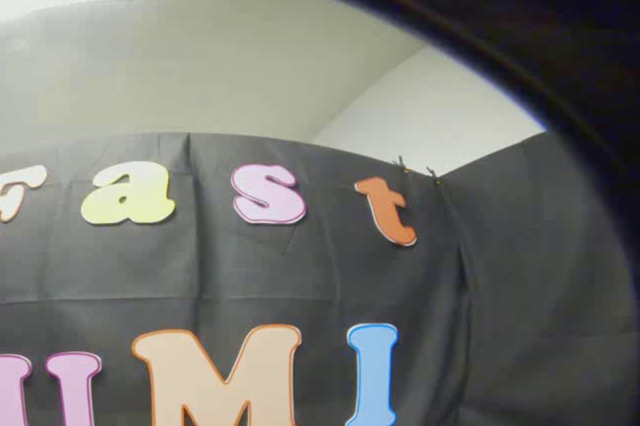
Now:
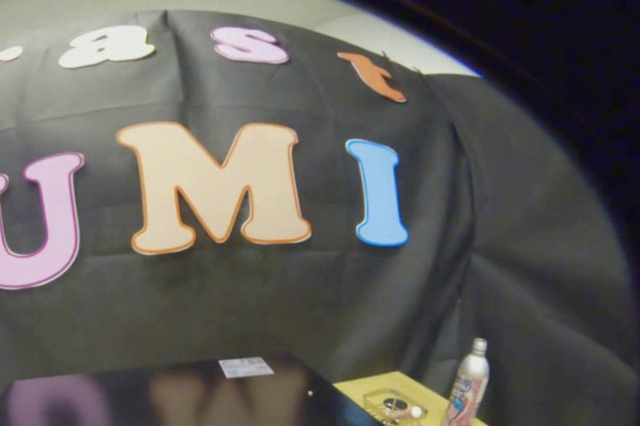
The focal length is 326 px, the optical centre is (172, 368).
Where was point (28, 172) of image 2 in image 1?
[49, 365]
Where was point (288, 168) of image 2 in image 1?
[288, 376]
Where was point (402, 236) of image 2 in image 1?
[389, 420]
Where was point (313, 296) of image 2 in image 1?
out of view
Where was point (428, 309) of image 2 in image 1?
out of view
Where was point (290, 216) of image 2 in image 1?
[284, 425]
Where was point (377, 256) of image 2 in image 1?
out of view
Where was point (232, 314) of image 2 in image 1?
out of view
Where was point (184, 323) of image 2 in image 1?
out of view
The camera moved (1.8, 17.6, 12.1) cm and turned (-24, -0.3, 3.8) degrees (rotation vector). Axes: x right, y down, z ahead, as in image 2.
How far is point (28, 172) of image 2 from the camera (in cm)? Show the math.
In image 1: (49, 365)
Lens distortion: too large to triangulate
Depth by eye ≈ 48.9 cm
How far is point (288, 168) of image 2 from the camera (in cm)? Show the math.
In image 1: (288, 376)
Lens distortion: too large to triangulate
Depth by eye ≈ 50.7 cm
